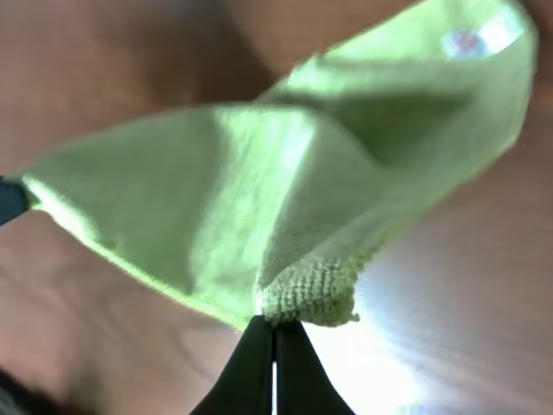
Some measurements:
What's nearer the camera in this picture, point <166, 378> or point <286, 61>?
Point <286, 61>
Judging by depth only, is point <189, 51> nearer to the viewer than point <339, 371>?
No
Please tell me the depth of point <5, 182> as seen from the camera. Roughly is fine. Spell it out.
One hundred ninety-five millimetres
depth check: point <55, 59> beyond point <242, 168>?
Yes
